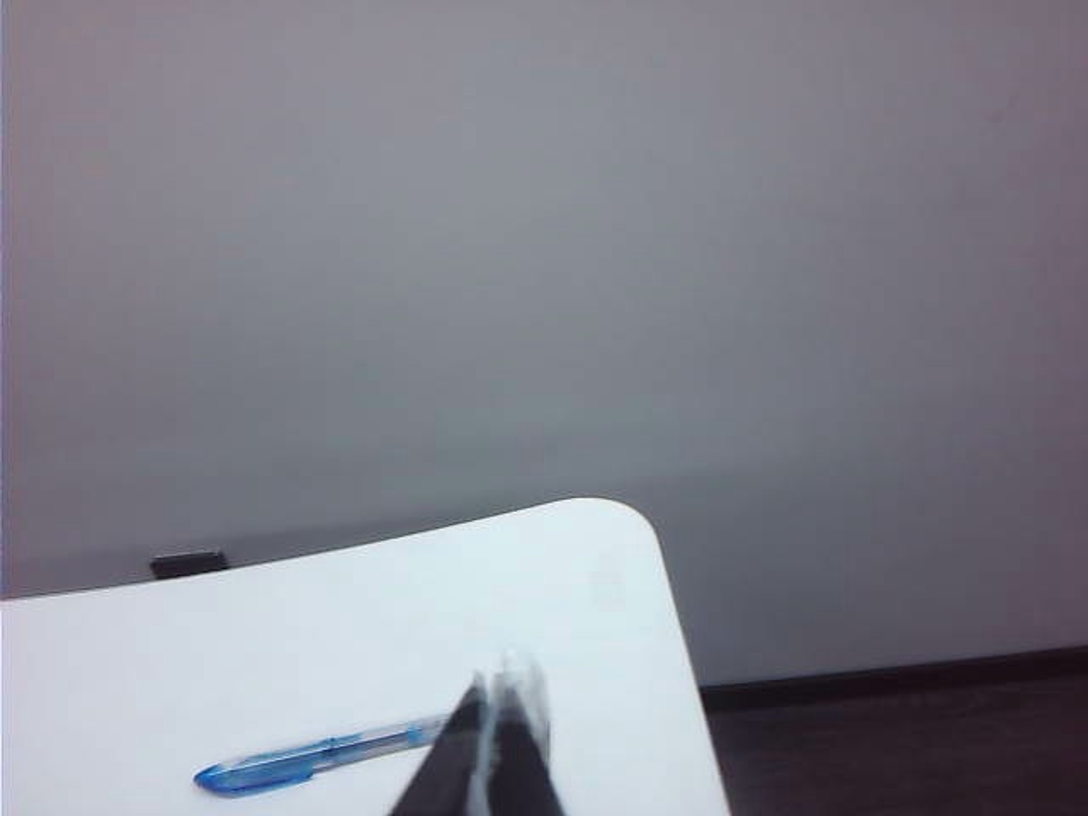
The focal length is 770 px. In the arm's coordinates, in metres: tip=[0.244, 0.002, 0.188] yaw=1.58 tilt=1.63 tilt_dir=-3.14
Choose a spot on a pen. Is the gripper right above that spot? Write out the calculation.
Pen: pixel (306, 760)
Going straight down, the gripper lands: below the picture
Offset right in the picture ≈ -0.145 m
Offset up in the picture ≈ 0.183 m
Picture right, in the arm's axes = (cos(yaw), sin(yaw)) = (cos(1.58), sin(1.58)) = (-0.009, 1.000)
Picture up, in the arm's axes = (-sin(yaw), cos(yaw)) = (-1.000, -0.009)
Move = offset right · picture right + offset up · picture up = -0.145 · (-0.009, 1.000) + 0.183 · (-1.000, -0.009) = (-0.182, -0.147) m
Target = tip + move = (0.244, 0.002) + (-0.182, -0.147) = (0.062, -0.145) m
Distance to move = √((-0.182)² + (-0.147)²) = 0.234 m
Lined up (within 0.02 m)? 0.234 ≥ 0.02, so no
